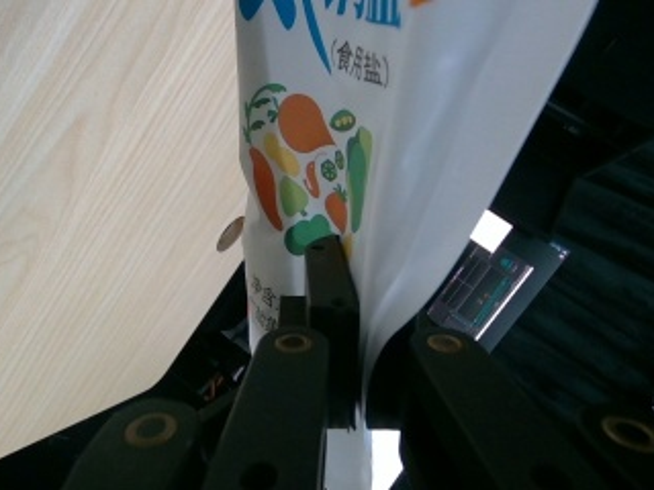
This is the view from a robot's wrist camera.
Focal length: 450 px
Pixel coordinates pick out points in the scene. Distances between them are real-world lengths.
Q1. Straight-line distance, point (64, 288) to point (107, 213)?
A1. 2.5 in

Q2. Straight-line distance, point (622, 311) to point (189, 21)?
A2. 66.2 in

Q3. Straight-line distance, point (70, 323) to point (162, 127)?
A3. 6.8 in

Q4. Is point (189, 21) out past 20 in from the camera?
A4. No

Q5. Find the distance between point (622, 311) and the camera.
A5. 59.5 in

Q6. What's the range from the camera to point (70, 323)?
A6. 13.2 in

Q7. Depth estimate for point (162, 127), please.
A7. 11.3 in

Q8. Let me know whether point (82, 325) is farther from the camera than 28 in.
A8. No

